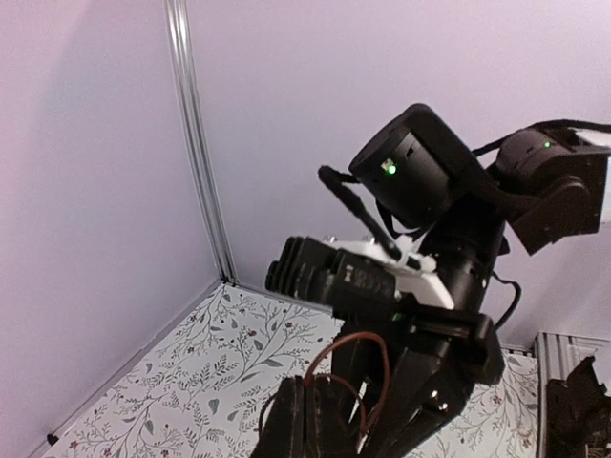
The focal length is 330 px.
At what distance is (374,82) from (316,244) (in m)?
0.412

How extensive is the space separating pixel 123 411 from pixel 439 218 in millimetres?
572

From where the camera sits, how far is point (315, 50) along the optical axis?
1.542ft

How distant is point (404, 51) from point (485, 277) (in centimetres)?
36.8

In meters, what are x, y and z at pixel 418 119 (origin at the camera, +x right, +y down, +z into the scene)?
(0.070, -0.064, 0.182)

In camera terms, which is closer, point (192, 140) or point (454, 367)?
point (454, 367)

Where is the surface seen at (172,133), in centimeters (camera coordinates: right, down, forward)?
(-26.4, -18.6, 60.5)

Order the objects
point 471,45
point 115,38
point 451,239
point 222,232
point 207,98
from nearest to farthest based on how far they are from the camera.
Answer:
point 451,239 < point 471,45 < point 115,38 < point 207,98 < point 222,232

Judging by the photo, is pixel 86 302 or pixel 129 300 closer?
pixel 86 302

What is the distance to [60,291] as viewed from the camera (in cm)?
42.8

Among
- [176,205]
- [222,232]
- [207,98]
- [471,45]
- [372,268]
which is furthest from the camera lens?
[222,232]

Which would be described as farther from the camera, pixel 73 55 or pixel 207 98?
pixel 207 98

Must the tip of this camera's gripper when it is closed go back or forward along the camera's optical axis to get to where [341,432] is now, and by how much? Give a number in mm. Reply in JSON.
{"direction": "back", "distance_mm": 30}

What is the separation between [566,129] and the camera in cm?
16.9

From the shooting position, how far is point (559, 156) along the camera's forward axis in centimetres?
14.4

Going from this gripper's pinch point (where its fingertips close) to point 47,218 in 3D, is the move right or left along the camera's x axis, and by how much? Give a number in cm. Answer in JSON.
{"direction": "left", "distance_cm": 39.7}

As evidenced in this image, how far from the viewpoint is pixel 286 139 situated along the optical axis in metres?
0.572

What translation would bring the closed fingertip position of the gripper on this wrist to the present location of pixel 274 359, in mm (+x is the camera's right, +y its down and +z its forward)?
(-51, 189, 455)

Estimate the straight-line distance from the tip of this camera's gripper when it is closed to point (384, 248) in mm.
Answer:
65

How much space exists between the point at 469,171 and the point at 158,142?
567mm

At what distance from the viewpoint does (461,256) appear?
0.604 feet

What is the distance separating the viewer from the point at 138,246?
0.573 m

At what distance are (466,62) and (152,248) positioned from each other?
25.15 inches

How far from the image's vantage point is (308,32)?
18.11 inches

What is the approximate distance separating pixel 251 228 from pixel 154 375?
1.222 ft

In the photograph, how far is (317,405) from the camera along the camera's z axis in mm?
74

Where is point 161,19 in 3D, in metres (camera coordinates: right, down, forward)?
(-0.277, -0.403, 0.511)
